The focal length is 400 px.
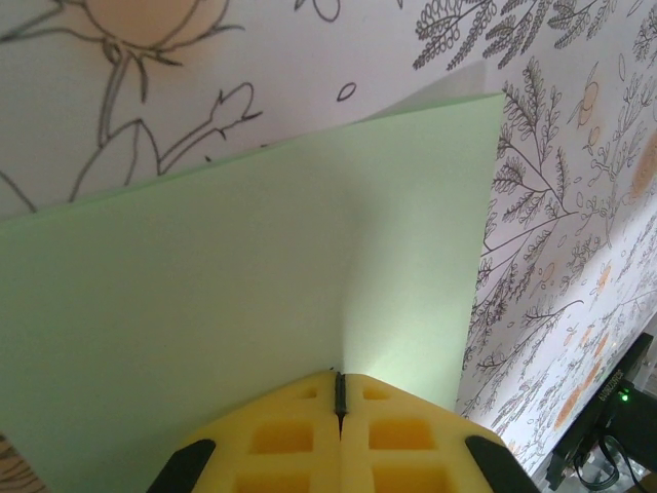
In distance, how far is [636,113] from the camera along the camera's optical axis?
0.162m

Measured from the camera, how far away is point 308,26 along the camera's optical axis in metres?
0.058

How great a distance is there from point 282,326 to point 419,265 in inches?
1.54

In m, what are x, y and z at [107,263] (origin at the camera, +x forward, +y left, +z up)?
(0.052, 0.029, -0.002)

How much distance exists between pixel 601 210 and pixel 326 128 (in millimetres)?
165

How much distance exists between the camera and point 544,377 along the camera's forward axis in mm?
227

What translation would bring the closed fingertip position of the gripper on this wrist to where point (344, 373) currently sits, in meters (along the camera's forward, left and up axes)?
(0.002, -0.001, 0.004)

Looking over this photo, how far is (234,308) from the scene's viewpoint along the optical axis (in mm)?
67

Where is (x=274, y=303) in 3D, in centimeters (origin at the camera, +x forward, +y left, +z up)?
(7.3, 1.0, -1.0)

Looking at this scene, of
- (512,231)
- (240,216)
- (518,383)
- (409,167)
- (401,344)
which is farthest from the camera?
(518,383)

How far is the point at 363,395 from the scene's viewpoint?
0.080m

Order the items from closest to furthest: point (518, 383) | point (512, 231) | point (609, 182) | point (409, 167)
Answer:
1. point (409, 167)
2. point (512, 231)
3. point (609, 182)
4. point (518, 383)

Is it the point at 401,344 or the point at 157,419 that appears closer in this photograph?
the point at 157,419

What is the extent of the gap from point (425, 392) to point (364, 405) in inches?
2.46

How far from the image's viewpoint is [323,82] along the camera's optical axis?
63 millimetres

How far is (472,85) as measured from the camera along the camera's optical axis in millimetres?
87

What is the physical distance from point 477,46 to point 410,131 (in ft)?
0.083

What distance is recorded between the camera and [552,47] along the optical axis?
103 millimetres

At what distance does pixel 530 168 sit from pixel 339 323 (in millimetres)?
78

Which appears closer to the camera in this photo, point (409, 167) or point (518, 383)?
point (409, 167)

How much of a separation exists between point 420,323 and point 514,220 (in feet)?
0.156

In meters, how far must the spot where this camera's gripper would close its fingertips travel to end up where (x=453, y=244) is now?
0.047

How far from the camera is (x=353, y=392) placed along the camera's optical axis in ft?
0.260

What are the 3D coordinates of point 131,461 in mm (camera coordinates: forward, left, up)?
(66, 34, -36)

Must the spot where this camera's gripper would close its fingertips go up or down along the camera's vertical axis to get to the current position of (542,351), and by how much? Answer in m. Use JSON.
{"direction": "down", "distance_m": 0.019}

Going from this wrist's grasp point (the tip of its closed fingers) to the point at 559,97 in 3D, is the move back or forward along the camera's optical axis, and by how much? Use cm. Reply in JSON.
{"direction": "forward", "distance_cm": 2.1}

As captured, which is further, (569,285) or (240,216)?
(569,285)
